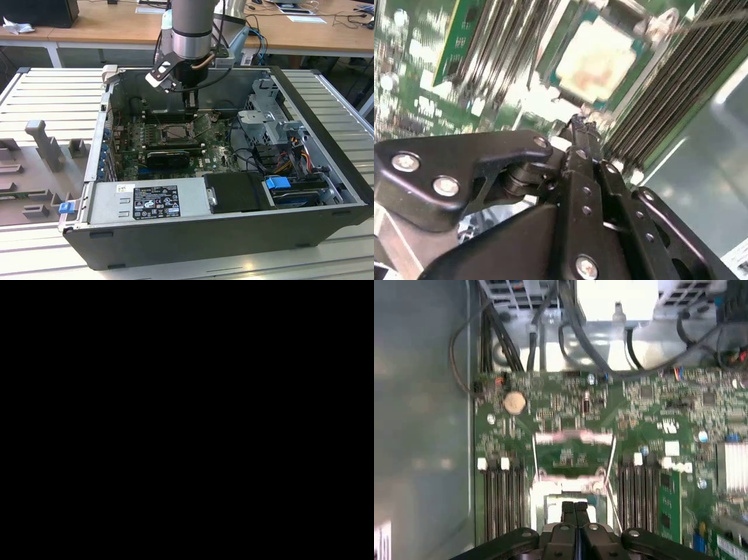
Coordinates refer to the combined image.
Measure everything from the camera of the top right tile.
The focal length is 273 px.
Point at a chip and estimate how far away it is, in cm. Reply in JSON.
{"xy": [594, 56], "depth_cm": 17.7}
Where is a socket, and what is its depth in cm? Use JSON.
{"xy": [633, 65], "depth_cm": 18.3}
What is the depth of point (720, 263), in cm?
9.7
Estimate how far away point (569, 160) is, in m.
0.115
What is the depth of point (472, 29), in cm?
16.4
